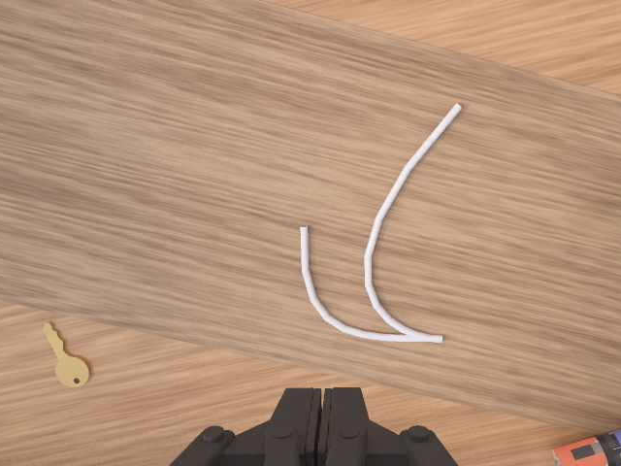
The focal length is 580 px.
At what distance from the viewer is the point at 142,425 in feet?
1.295

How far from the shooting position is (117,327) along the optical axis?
1.243 feet

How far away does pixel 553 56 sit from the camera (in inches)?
12.87

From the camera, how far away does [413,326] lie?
0.368 meters

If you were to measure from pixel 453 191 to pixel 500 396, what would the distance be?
0.141 m

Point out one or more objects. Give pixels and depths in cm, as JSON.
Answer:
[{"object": "battery", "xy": [617, 447], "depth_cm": 36.1}, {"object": "key", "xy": [67, 360], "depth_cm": 38.2}]

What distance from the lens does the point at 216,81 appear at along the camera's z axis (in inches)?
13.33

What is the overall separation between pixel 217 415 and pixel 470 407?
0.167m

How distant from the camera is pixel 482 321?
1.196 feet

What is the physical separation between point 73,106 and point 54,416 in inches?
7.98

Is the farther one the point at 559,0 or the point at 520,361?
the point at 520,361

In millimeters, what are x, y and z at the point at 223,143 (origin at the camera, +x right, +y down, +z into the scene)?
(-51, -53, 347)

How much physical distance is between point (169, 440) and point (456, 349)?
200mm

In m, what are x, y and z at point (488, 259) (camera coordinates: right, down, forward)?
(0.110, 0.017, 0.355)

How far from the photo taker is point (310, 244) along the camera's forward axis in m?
0.358

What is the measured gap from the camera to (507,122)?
33.5 centimetres

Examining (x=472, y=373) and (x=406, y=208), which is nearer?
(x=406, y=208)
